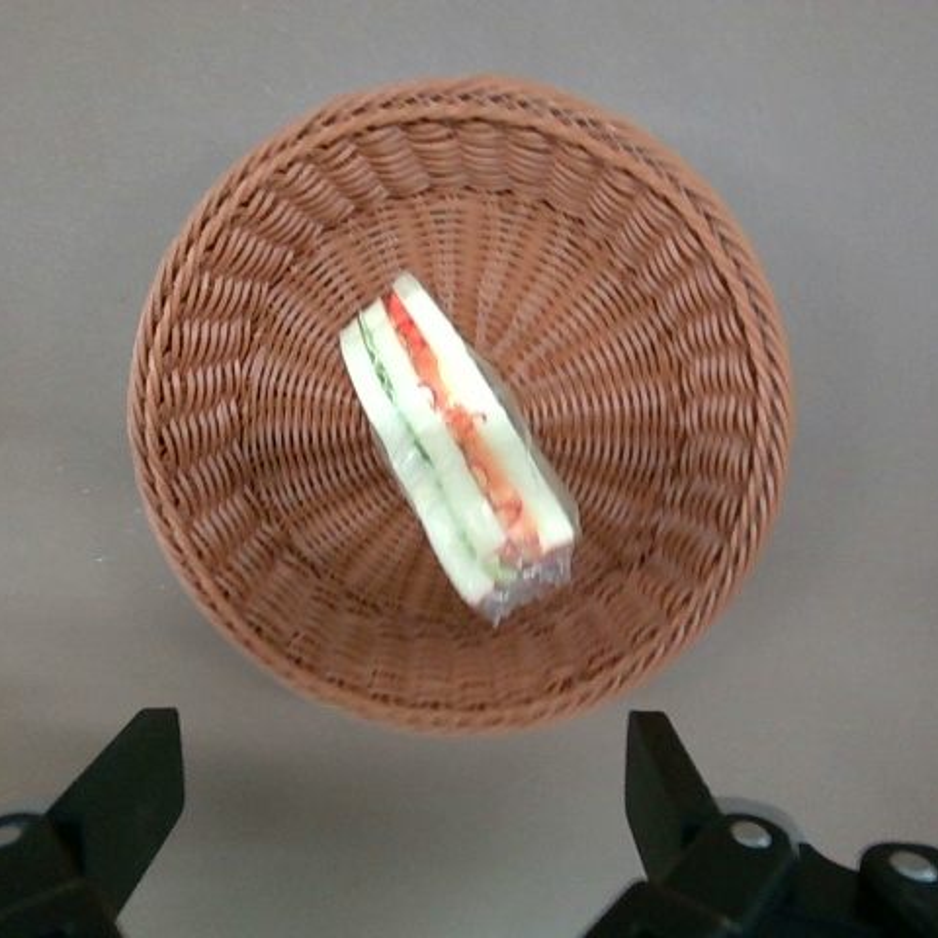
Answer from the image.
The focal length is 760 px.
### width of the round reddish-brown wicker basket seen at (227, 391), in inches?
Approximately 11.3 in.

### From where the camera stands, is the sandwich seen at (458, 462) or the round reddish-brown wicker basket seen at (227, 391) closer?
I'd say the sandwich.

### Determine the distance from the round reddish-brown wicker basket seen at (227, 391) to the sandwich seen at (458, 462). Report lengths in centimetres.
My estimate is 14.5 cm.

